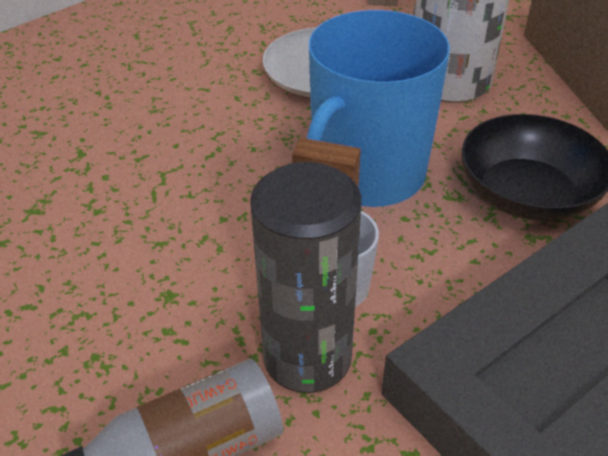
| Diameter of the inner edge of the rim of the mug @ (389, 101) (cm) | 9.2 |
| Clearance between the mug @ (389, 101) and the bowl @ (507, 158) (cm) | 2.2 |
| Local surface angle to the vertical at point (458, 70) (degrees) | 0 |
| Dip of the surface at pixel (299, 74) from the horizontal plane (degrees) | 0 |
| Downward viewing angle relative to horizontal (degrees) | 44 |
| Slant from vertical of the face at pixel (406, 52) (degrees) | 2 |
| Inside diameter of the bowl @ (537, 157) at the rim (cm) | 10.5 |
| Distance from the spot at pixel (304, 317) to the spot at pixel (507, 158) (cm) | 27.4 |
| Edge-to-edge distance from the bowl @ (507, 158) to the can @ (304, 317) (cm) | 14.5 |
